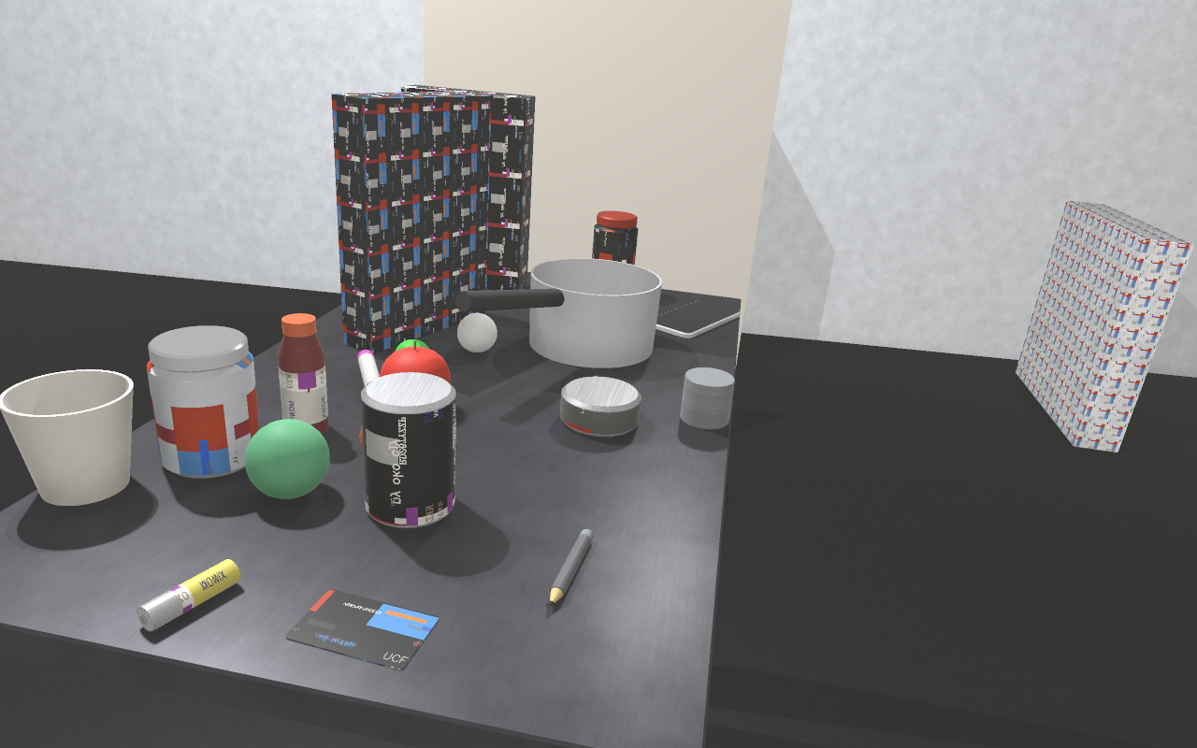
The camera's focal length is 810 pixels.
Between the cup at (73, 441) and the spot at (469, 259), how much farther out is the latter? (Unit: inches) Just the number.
18.7
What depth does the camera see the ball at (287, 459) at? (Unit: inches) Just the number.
25.4
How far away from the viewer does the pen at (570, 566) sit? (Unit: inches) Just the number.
24.0
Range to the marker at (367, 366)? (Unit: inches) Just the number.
35.6
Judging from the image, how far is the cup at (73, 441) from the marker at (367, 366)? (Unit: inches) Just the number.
12.8
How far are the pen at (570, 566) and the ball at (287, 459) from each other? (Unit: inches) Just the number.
9.6
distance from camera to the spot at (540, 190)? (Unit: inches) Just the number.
54.6
